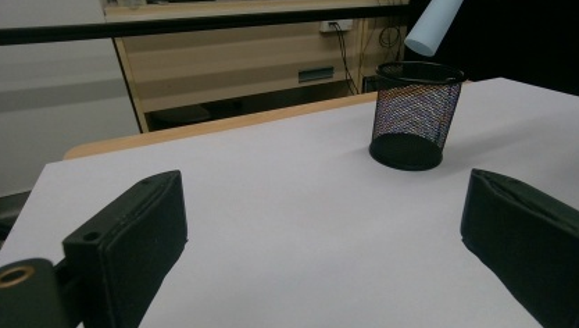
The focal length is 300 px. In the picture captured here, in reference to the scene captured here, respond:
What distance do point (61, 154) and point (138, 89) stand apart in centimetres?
41.0

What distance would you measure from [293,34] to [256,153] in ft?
4.096

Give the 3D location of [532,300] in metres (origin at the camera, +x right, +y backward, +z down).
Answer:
(0.058, -0.071, 0.032)

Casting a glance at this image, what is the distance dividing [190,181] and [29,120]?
1.230 m

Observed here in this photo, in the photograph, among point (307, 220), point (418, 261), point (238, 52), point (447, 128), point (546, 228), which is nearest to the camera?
point (546, 228)

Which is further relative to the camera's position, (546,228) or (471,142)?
(471,142)

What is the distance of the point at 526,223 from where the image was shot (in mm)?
70

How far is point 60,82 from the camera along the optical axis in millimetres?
1138

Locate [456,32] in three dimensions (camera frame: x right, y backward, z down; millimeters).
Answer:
(697, -1249, -550)

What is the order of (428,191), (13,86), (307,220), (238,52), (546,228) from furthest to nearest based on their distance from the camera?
(238,52)
(13,86)
(428,191)
(307,220)
(546,228)

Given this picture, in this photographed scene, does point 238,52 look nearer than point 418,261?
No

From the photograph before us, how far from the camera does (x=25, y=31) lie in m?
0.828

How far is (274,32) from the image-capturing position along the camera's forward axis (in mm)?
1412

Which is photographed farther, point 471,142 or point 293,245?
point 471,142

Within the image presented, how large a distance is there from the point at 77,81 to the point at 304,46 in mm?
999

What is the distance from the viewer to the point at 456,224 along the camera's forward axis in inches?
9.83

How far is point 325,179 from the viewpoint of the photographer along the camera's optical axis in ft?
1.024

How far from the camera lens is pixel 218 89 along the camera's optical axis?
1.447m

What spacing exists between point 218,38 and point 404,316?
1.367 meters

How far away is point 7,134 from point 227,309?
140.9 cm

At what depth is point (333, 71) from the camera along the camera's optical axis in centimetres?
163.6

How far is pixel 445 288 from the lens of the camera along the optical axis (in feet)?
0.648

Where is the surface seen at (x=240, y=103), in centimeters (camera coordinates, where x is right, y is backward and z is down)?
(-31.1, -193.3, -38.7)
